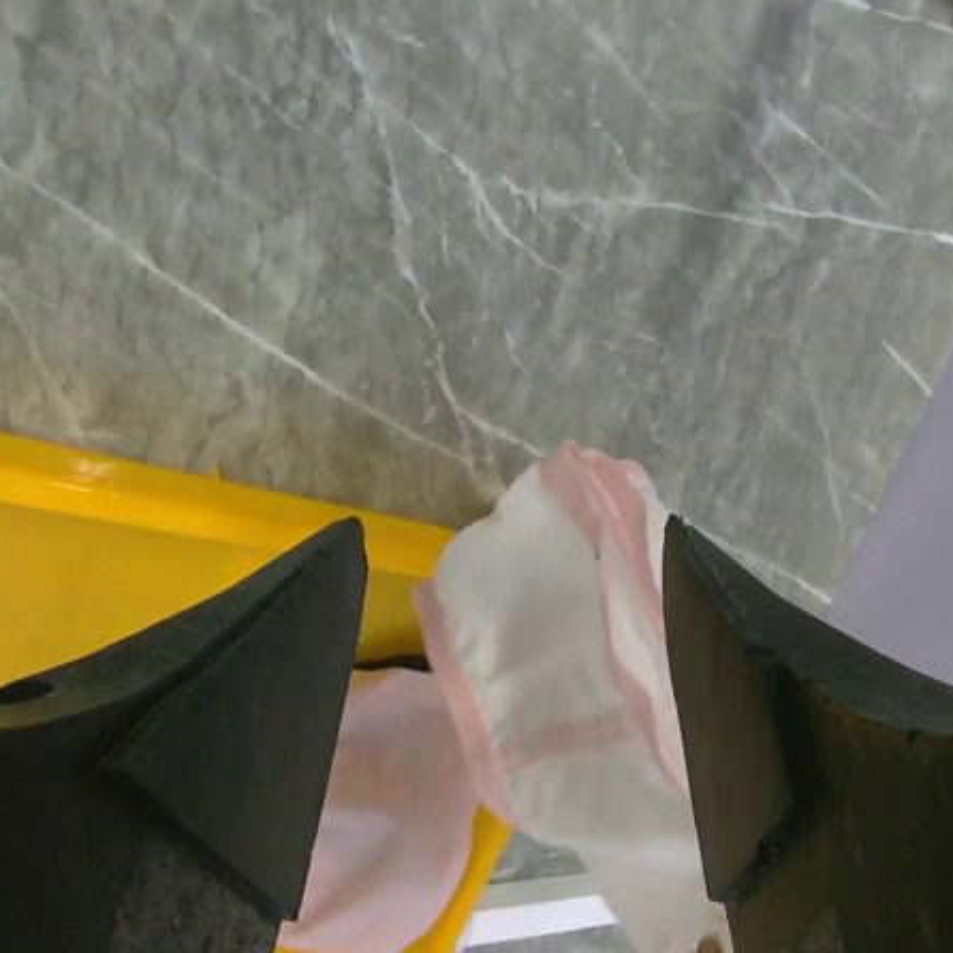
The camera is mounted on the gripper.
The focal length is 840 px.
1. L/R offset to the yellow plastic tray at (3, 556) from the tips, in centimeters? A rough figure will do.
I'd say 21 centimeters left.
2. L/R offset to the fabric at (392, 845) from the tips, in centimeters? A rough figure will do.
I'd say 7 centimeters left.
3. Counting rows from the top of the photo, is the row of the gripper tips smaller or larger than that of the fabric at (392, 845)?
The row number is smaller for the gripper tips.
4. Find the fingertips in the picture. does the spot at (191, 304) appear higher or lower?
The spot at (191, 304) is higher in the picture.
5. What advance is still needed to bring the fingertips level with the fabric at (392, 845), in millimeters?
Roughly 25 millimeters.
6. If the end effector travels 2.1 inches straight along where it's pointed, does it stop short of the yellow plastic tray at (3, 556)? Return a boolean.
true
